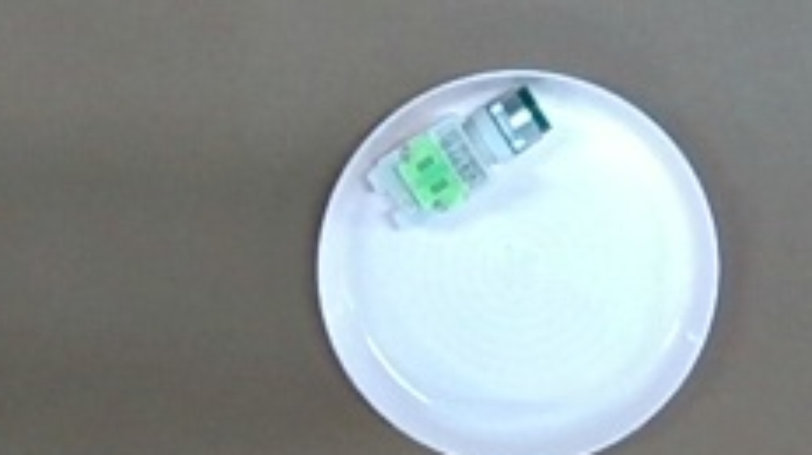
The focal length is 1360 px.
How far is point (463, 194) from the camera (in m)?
0.61
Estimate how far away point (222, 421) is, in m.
0.66
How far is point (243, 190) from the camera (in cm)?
64.1
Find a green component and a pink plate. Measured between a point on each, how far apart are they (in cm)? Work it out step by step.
Green component: at (449, 173), depth ≈ 60.6 cm
Pink plate: at (544, 334), depth ≈ 64.6 cm
Difference in the image plane ≈ 8.4 cm
Depth difference = 64.6 - 60.6 = 4.0 cm
Distance = sqrt(difference in the image plane^2 + depth difference^2) = sqrt(8.4^2 + 4.0^2) = 9.3 cm
